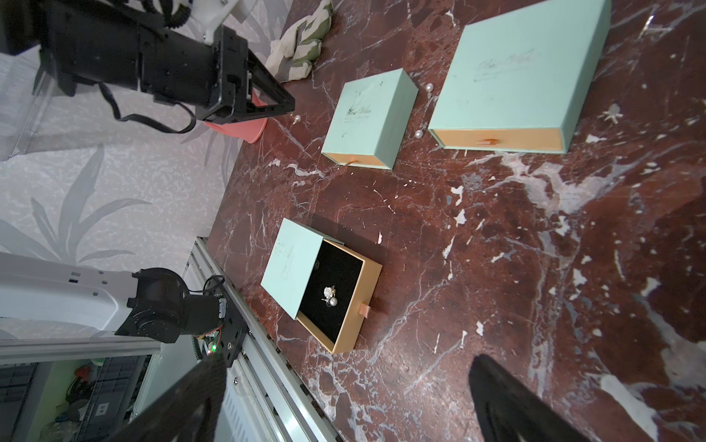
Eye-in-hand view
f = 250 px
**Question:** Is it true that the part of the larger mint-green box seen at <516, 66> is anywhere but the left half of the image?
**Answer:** Yes.

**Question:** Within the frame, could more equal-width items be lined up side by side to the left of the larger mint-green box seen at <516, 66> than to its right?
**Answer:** Yes.

